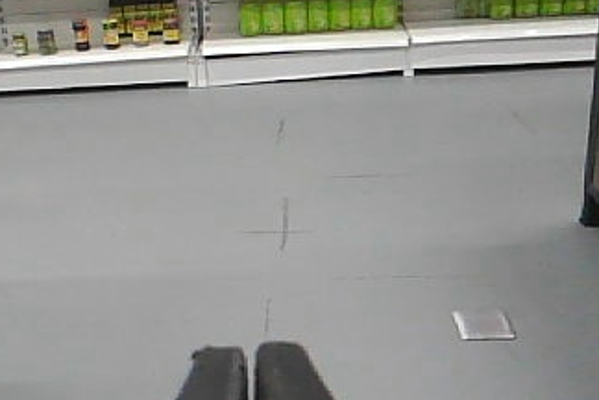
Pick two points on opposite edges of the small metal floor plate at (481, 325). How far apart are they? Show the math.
Real size ≈ 11.6 cm
Opposite edges: (455, 325), (511, 325)
Apparent size = 511 - 455 = 56 px
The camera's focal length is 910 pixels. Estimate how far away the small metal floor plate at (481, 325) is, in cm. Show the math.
Depth = focal length × real size / apparent size = 910 × 11.6 / 56 = 188.5 cm
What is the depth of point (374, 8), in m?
4.001
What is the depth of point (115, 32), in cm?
402.3
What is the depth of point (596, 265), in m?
2.196
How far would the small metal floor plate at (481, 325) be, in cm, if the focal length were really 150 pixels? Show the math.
Depth = focal length × real size / apparent size = 150 × 11.6 / 56 = 31.1 cm
